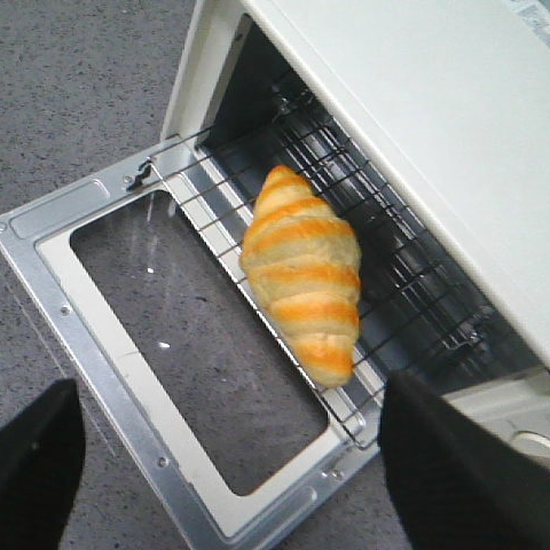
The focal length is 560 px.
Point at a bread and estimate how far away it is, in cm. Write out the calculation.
Position in the image: (299, 258)
Endpoints: (261, 309), (356, 242)
Apparent size = √((356 − 261)² + (309 − 242)²) = 116 px
Real size ≈ 7.6 cm
Depth = focal length × real size ÷ apparent size = 560 × 7.6 ÷ 116 = 36.7 cm
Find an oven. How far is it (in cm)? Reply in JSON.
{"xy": [442, 120], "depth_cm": 31.6}
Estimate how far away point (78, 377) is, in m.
0.396
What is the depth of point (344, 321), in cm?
35.0
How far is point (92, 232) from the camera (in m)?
0.423
